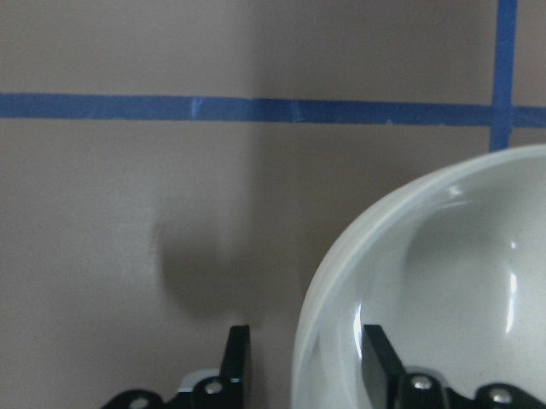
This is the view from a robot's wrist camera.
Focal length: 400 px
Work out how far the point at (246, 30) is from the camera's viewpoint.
16.0 cm
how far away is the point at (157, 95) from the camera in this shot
15.9 cm
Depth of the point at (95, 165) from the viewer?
15.9 cm
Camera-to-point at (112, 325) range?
16.8 cm
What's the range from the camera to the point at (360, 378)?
17.3 cm
